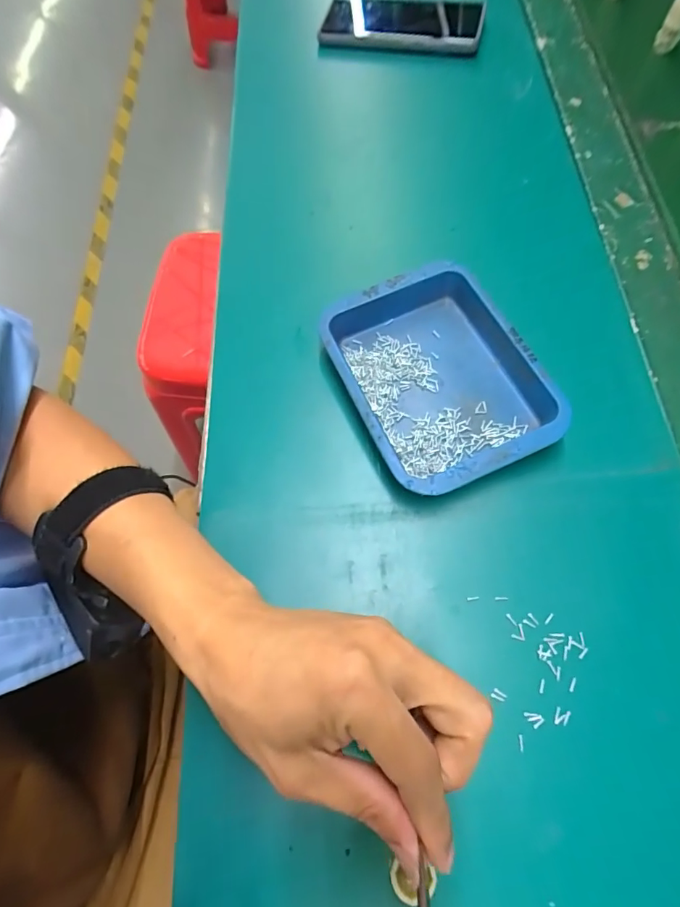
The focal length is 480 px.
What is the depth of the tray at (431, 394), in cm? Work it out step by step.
Endpoints: (395, 279), (496, 472)
Real size ~ 14.6 cm
Size in the image = sqrt((496 - 395)**2 + (472 - 279)**2) = 218 px
Depth = focal length * real size / size in the image = 480 * 14.6 / 218 = 32.1 cm
